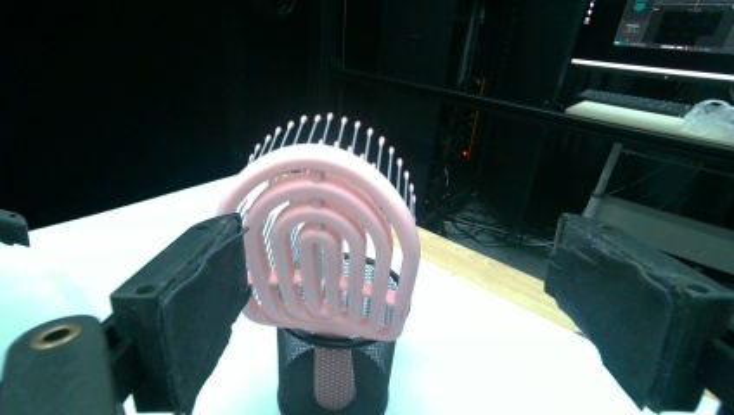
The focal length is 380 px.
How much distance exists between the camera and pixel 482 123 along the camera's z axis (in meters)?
2.01

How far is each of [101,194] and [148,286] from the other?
127.6cm

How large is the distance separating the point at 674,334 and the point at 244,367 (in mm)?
298

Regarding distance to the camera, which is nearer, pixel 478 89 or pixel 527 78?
pixel 527 78

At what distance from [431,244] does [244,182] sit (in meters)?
0.43

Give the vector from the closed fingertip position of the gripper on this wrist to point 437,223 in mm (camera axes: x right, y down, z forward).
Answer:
(341, 75, 1751)

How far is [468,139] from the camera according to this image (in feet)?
6.66

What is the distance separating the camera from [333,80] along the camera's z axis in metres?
1.40

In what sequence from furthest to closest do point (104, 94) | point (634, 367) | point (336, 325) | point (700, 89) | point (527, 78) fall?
point (527, 78)
point (700, 89)
point (104, 94)
point (336, 325)
point (634, 367)

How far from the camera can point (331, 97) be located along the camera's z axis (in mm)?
1445

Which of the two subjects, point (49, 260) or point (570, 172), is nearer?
point (49, 260)

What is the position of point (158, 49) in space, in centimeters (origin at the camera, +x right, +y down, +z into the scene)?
(-59.7, -45.5, 107.4)

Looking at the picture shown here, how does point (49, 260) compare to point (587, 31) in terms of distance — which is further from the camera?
point (587, 31)

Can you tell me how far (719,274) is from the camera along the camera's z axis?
134.5 centimetres

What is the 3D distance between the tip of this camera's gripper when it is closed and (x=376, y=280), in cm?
4.0

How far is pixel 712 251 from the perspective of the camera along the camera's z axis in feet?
4.31

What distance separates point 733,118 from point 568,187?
2.677 feet

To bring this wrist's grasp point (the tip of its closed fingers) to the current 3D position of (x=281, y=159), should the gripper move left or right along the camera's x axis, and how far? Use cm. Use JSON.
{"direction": "left", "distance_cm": 3.5}

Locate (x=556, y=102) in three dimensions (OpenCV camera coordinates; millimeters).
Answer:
(697, -384, 1373)

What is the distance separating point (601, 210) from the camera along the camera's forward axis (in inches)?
58.05

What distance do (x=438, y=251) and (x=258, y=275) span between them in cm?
39.3

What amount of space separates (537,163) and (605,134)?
2.063 ft

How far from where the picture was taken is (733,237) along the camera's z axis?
4.179 ft

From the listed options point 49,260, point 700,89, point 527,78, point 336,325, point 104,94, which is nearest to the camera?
point 336,325

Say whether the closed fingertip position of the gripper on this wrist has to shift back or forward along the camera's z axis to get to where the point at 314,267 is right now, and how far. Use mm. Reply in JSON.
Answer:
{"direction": "forward", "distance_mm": 32}

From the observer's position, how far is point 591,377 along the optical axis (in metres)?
0.32

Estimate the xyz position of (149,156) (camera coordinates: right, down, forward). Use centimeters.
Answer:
(-67.2, -15.8, 116.3)
